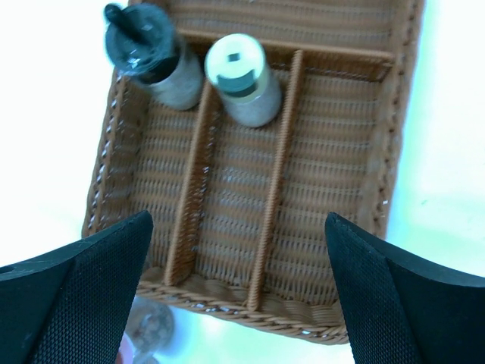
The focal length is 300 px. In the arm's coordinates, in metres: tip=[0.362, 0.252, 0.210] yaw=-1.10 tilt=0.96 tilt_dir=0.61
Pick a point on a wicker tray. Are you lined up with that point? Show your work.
Wicker tray: pixel (239, 199)
Where the gripper would land if it went straight down: (270, 211)
Gap right in the image ≈ -0.041 m
Gap up in the image ≈ 0.013 m
Image right, in the arm's axes = (cos(yaw), sin(yaw)) = (cos(-1.10), sin(-1.10)) = (0.454, -0.891)
Image up, in the arm's axes = (-sin(yaw), cos(yaw)) = (0.891, 0.454)
Move = gap right × image right + gap up × image up = -0.041 × (0.454, -0.891) + 0.013 × (0.891, 0.454) = (-0.007, 0.042) m
Goal = tip + move = (0.362, 0.252) + (-0.007, 0.042) = (0.355, 0.294) m
Length of the move = √((-0.007)² + 0.042²) = 0.043 m
Lined up (within 0.02 m)? 0.043 ≥ 0.02, so no
